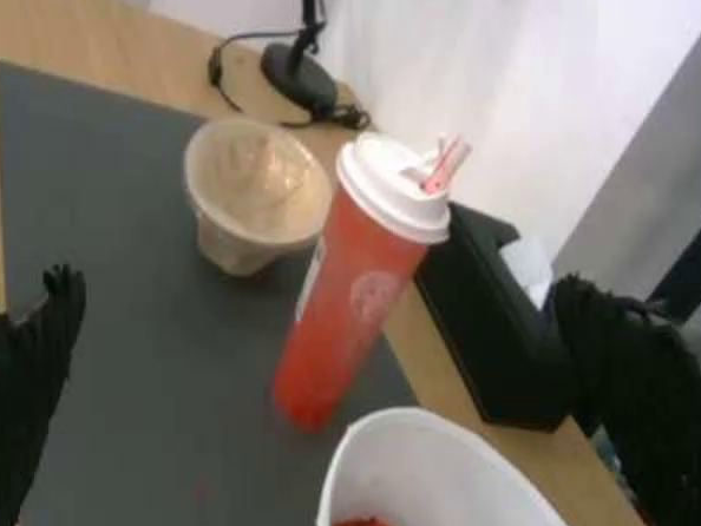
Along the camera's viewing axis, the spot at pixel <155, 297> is 50.5 cm out.
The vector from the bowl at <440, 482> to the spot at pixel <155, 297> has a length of 27.4 cm.
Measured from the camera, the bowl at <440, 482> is 45.0 cm away.
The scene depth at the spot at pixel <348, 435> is 38.1 cm.
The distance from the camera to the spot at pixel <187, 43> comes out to 90.4 cm.
